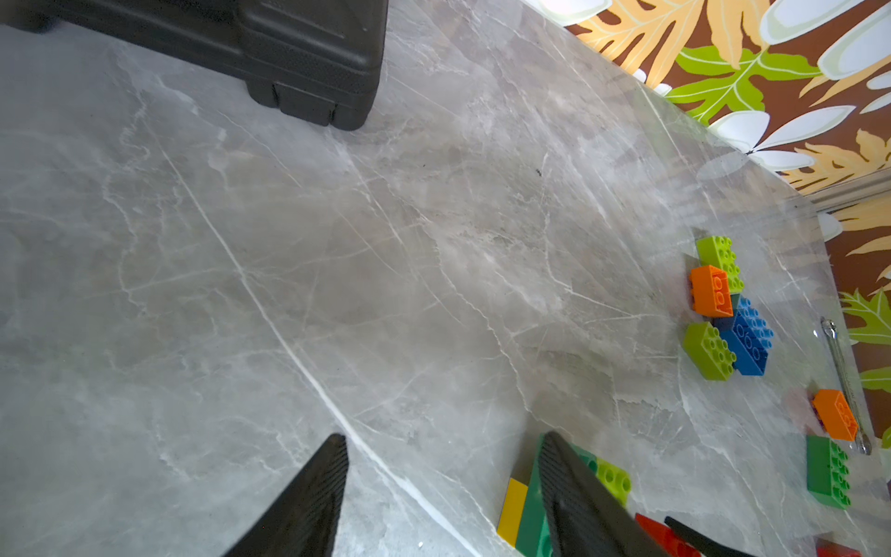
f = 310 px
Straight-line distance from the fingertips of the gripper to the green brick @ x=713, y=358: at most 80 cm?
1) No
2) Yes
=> 2)
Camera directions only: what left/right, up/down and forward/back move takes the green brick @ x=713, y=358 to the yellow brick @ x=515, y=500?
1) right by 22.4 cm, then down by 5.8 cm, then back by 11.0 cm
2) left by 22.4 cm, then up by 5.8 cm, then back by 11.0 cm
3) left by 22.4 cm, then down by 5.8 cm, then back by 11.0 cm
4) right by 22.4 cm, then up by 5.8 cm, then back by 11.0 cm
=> 3)
